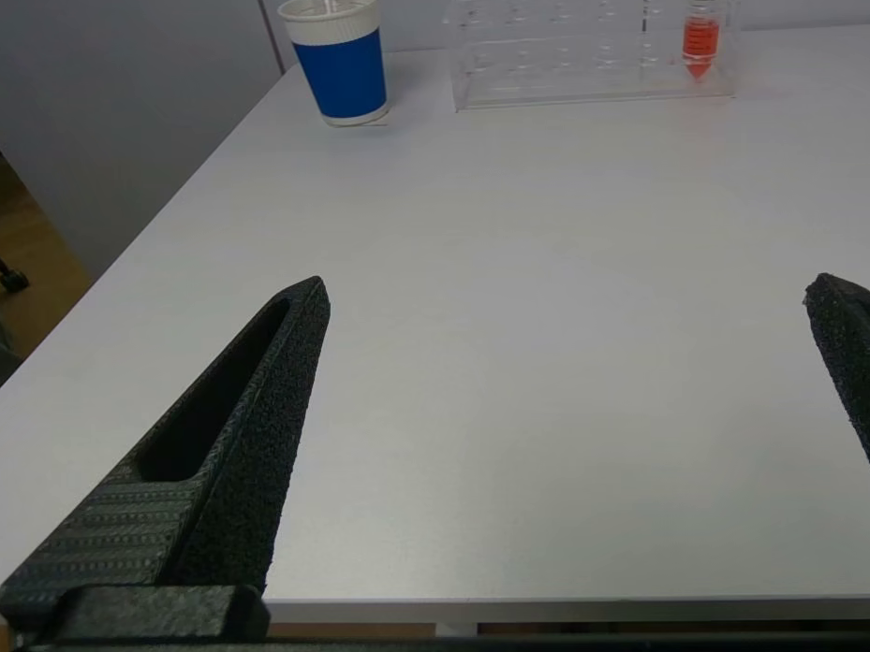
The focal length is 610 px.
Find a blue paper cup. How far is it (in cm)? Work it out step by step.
Position in the image: (332, 21)
Endpoints: (301, 62), (381, 53)
Apparent size = sqrt((381 - 301)^2 + (62 - 53)^2) = 81 px
True size ≈ 6.4 cm
Distance from the camera = focal length * true size / apparent size = 610 * 6.4 / 81 = 48.2 cm
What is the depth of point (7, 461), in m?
0.268
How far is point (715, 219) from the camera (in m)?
0.369
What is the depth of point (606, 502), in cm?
23.0
